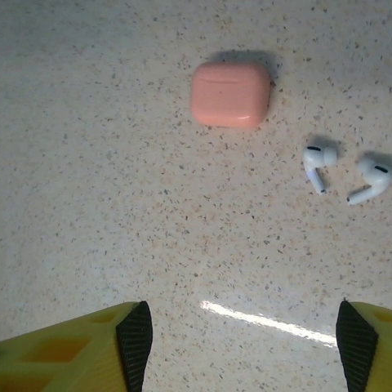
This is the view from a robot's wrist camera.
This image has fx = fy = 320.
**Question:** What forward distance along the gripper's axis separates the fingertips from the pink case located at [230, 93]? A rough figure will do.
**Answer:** approximately 0.16 m

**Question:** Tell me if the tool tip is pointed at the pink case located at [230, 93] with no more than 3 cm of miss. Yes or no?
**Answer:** no

